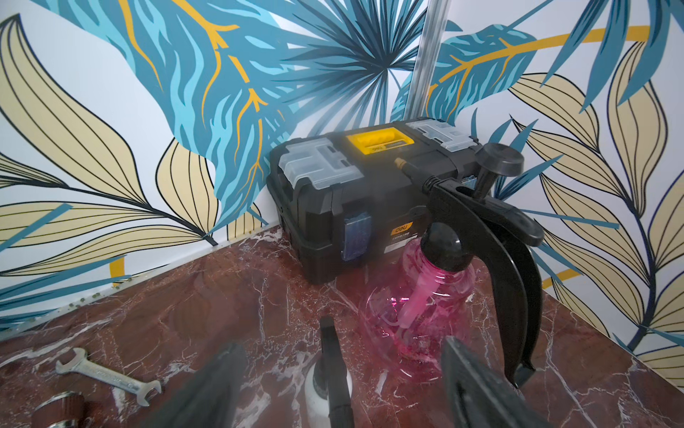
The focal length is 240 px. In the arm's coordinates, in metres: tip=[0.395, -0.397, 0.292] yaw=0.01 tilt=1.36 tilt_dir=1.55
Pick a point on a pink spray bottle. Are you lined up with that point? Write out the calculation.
Pink spray bottle: at (418, 297)
Where the gripper would land if lowered vertically: (326, 417)
Error right in the picture ≈ 0.100 m
Error up in the picture ≈ 0.111 m
Picture right, in the arm's axes = (cos(yaw), sin(yaw)) = (cos(0.01), sin(0.01)) = (1.000, 0.010)
Picture up, in the arm's axes = (-sin(yaw), cos(yaw)) = (-0.010, 1.000)
Move = error right × picture right + error up × picture up = 0.100 × (1.000, 0.010) + 0.111 × (-0.010, 1.000) = (0.099, 0.112) m
Goal = tip + move = (0.395, -0.397) + (0.099, 0.112) = (0.494, -0.285) m
Length of the move = √(0.099² + 0.112²) = 0.149 m
Lined up (within 0.02 m)? 0.149 ≥ 0.02, so no
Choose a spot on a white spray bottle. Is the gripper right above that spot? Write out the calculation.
White spray bottle: at (327, 385)
Where the gripper would land if lowered vertically: (326, 417)
Error right in the picture ≈ 0.000 m
Error up in the picture ≈ 0.018 m
Picture right, in the arm's axes = (cos(yaw), sin(yaw)) = (cos(0.01), sin(0.01)) = (1.000, 0.010)
Picture up, in the arm's axes = (-sin(yaw), cos(yaw)) = (-0.010, 1.000)
Move = error right × picture right + error up × picture up = 0.000 × (1.000, 0.010) + 0.018 × (-0.010, 1.000) = (0.000, 0.018) m
Goal = tip + move = (0.395, -0.397) + (0.000, 0.018) = (0.395, -0.379) m
Length of the move = √(0.000² + 0.018²) = 0.018 m
Lined up (within 0.02 m)? 0.018 < 0.02, so yes
